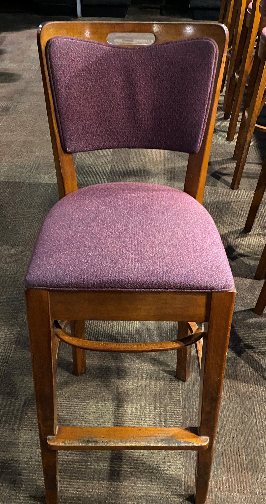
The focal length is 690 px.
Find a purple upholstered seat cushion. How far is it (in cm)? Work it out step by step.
Pixel: (129, 243)
Opposite edges: (36, 241), (221, 244)
Size in pixels = sqrt((221 - 36)^2 + (244 - 241)^2) = 185 px
Actual size: about 40.6 cm
Depth = focal length * actual size / size in pixels = 690 * 40.6 / 185 = 151.4 cm
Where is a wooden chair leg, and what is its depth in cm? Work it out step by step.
Pixel: (242, 81)
Opposite edges: (228, 140), (256, 17)
Size in pixels = sqrt((256 - 228)^2 + (140 - 17)^2) = 126 px
Actual size: about 57.0 cm
Depth = focal length * actual size / size in pixels = 690 * 57.0 / 126 = 312.1 cm
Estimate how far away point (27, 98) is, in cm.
399.8
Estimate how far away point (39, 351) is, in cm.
148.7
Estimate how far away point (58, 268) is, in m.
1.440
